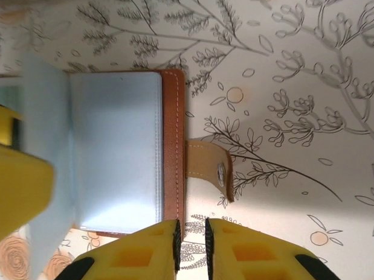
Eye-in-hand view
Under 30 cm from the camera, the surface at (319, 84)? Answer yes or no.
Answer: Yes.
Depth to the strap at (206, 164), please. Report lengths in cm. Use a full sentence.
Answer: Along the camera's viewing axis, the strap at (206, 164) is 13.6 cm out.
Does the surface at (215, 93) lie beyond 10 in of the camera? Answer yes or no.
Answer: No.
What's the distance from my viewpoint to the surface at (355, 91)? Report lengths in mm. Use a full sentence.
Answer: From where the picture was taken, the surface at (355, 91) is about 115 mm away.
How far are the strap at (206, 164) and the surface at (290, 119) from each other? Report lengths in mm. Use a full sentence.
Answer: The actual distance between the strap at (206, 164) and the surface at (290, 119) is close to 52 mm.
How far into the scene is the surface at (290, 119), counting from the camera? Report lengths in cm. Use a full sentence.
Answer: The surface at (290, 119) lies at roughly 12.4 cm from the camera.
